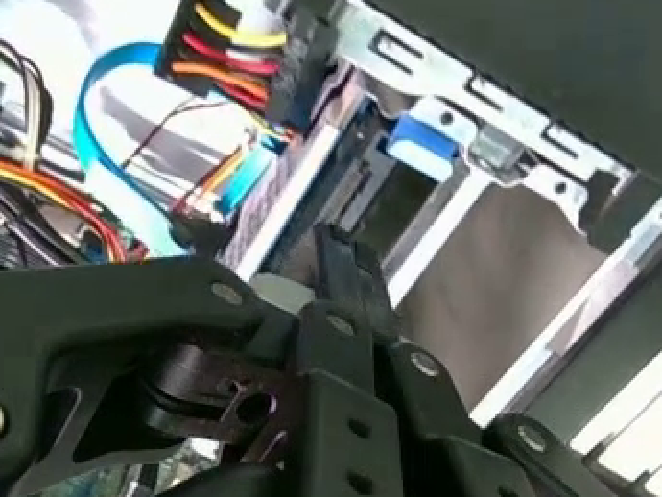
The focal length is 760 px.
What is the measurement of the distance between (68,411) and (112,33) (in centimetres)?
27.0

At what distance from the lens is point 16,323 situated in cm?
8.4

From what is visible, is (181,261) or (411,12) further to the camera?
(411,12)

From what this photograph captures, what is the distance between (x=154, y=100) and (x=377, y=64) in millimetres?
196

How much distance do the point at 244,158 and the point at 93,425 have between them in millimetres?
189

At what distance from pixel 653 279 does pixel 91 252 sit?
9.00 inches

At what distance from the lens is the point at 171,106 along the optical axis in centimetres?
34.8

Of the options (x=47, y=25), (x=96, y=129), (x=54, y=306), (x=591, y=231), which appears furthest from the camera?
(x=96, y=129)

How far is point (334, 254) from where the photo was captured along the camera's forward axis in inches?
6.13

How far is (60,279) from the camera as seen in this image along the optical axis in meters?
0.096

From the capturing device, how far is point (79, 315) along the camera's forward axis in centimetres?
9.1

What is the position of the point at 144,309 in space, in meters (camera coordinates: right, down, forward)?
(-0.025, 0.008, 0.101)

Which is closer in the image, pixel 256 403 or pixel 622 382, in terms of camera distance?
pixel 256 403

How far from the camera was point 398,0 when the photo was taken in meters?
0.166

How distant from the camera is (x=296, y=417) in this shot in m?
0.093

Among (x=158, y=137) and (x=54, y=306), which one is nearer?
(x=54, y=306)

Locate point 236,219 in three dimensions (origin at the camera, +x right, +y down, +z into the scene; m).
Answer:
(-0.036, -0.011, 0.288)

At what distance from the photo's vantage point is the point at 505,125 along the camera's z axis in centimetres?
18.3

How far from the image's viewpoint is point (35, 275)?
0.308ft

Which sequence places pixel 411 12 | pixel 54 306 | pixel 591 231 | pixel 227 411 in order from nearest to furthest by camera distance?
1. pixel 54 306
2. pixel 227 411
3. pixel 411 12
4. pixel 591 231

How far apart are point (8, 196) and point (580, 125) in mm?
202

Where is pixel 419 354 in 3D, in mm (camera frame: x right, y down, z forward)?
(16, 19, 136)

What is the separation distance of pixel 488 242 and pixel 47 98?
0.185 m
